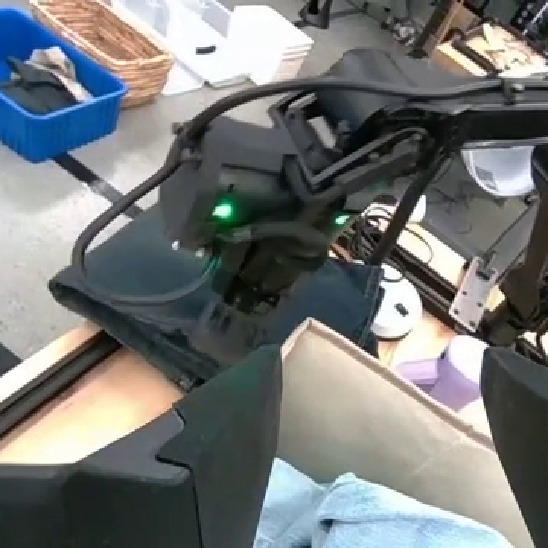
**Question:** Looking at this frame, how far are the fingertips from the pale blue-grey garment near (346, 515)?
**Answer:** 7.0 in

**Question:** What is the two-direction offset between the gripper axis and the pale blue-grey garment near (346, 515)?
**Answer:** left 0.2 in and down 5.8 in

